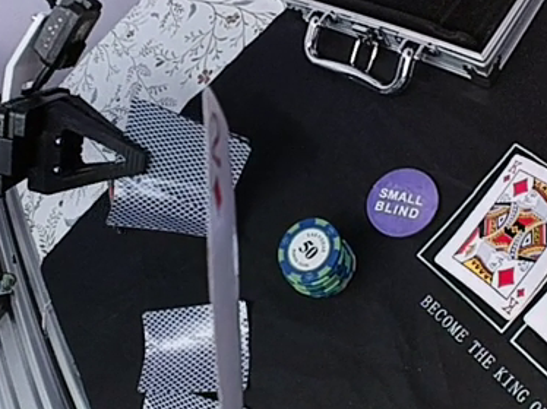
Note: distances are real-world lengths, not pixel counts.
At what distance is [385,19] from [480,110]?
9.4 centimetres

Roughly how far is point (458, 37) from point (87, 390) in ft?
1.236

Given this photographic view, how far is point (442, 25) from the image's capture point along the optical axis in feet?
1.080

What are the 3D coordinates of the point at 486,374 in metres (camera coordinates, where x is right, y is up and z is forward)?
(0.115, -0.091, 0.241)

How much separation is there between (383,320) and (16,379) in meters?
0.341

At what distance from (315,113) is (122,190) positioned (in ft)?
0.510

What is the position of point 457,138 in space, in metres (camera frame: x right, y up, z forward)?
(0.120, 0.042, 0.310)

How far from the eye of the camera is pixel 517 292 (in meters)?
0.249

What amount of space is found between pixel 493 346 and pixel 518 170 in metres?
0.106

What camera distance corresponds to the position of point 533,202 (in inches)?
10.33

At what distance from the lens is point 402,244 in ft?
0.976

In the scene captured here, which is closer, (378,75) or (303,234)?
(303,234)

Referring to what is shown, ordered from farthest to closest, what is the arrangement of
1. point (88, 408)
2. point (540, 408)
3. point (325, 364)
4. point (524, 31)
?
1. point (88, 408)
2. point (524, 31)
3. point (325, 364)
4. point (540, 408)

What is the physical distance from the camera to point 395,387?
0.855ft

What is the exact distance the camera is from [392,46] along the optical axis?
35.6 centimetres

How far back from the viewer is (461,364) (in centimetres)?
24.9

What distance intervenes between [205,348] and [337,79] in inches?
8.80

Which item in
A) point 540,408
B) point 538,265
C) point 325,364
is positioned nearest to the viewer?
point 540,408

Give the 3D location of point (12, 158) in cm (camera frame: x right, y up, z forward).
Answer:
(-17.0, 2.9, 29.4)

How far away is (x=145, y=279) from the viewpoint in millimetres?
381

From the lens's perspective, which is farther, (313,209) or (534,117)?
(313,209)

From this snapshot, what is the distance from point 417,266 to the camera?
28.7 centimetres

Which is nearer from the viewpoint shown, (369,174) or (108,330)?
(369,174)
